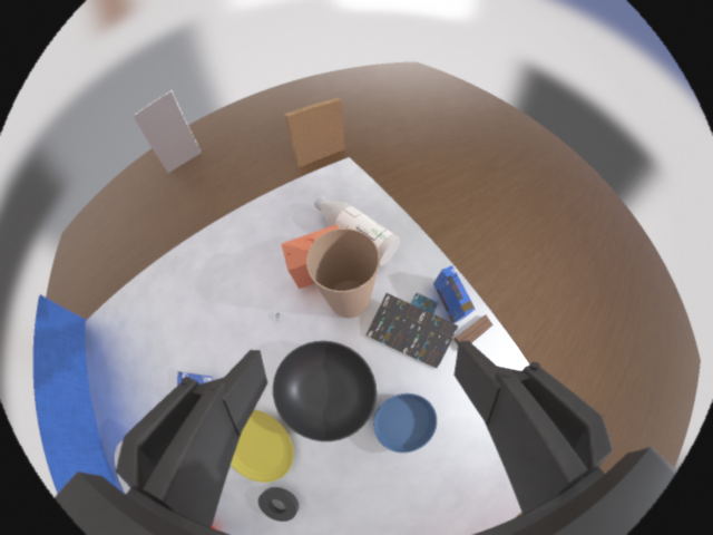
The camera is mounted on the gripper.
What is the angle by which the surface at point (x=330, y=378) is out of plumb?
90 deg
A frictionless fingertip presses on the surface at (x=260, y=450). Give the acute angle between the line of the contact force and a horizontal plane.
90 deg
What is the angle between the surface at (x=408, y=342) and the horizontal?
19 deg
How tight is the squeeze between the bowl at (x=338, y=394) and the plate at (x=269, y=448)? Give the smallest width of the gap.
0.033 m
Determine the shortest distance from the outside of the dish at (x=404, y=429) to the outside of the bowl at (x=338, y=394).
0.012 m
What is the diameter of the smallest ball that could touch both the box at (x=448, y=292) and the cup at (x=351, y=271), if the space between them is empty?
0.123 m
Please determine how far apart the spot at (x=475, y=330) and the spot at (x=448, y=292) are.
0.091 m
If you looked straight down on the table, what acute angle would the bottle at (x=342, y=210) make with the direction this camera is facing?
45 deg
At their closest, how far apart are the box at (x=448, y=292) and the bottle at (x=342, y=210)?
0.098 m
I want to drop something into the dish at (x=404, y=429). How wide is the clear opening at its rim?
0.096 m
